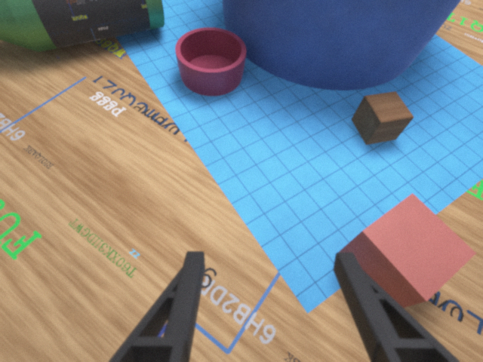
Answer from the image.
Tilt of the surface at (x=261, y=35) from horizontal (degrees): 85
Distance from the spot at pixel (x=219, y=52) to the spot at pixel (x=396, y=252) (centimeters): 24.5
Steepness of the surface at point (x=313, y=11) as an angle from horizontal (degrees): 87
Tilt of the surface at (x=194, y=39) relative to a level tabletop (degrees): 88
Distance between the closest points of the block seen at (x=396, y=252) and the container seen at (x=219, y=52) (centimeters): 17.1
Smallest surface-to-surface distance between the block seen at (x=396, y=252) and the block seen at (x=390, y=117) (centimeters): 7.3
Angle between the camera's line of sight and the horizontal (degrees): 59
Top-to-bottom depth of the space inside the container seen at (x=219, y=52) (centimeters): 2.6
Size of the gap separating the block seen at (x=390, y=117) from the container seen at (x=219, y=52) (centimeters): 11.0
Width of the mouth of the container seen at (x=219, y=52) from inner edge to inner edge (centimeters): 5.6
